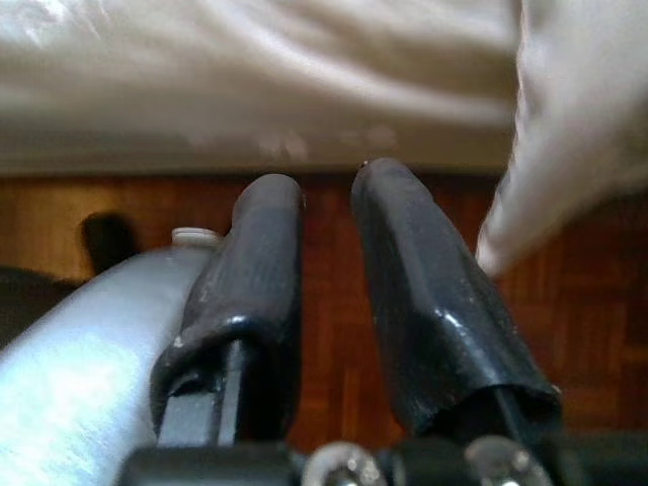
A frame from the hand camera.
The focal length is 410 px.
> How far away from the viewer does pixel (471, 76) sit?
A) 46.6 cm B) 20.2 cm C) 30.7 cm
B)
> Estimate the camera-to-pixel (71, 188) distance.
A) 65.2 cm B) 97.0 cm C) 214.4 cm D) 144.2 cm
A)
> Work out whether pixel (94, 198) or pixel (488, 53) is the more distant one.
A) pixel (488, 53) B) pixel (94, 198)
B)
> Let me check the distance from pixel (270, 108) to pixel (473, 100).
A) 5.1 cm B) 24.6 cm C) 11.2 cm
C)
